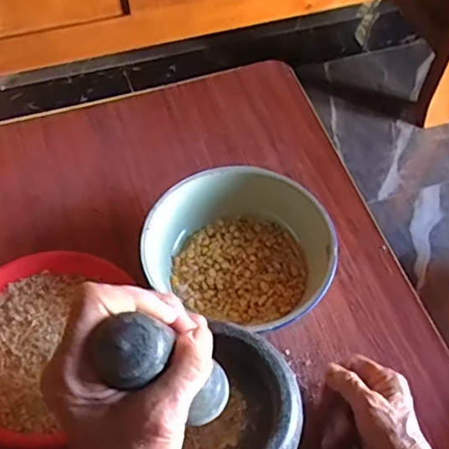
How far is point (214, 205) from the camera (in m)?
0.551
